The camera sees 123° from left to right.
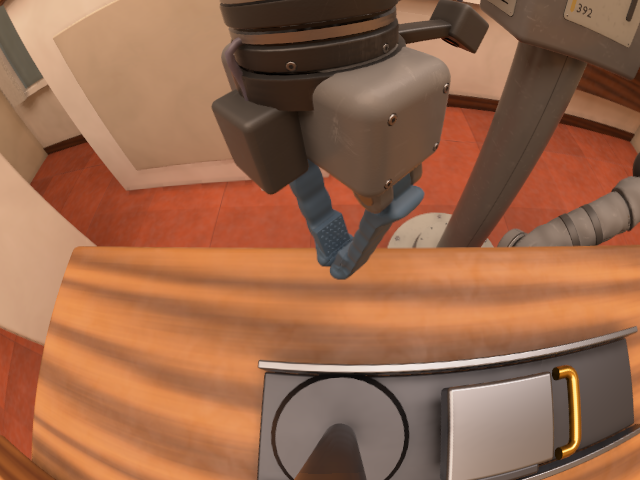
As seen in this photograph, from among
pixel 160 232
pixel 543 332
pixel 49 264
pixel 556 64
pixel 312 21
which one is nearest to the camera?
pixel 312 21

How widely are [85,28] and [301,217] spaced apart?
1.346 metres

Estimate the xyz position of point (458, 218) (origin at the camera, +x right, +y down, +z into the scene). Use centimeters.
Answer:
(43.9, -6.8, 87.2)

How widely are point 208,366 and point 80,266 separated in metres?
0.261

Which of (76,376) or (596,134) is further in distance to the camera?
(596,134)

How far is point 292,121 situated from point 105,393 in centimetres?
34.6

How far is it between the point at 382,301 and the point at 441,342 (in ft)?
0.230

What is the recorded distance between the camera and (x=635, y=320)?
0.715 ft

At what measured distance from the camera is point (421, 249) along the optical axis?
0.304m

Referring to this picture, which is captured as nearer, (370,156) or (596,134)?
(370,156)

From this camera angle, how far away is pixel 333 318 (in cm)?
27.4

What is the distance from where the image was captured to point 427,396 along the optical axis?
0.221 metres

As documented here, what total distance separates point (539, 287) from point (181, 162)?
1611mm

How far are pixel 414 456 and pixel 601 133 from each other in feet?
9.998

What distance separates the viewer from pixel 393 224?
1.373 meters

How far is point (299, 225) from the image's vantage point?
141.3 centimetres

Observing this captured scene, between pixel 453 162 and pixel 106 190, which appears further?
pixel 106 190

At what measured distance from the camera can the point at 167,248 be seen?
0.334 metres

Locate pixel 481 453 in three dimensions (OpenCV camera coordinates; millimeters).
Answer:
(119, 158, 157)

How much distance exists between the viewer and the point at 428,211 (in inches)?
54.86

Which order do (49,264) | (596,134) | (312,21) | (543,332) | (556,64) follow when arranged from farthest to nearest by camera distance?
1. (596,134)
2. (49,264)
3. (556,64)
4. (543,332)
5. (312,21)

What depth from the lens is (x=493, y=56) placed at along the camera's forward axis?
142.8cm

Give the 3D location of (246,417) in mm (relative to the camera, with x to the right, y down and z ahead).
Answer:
(-67, 161, 231)
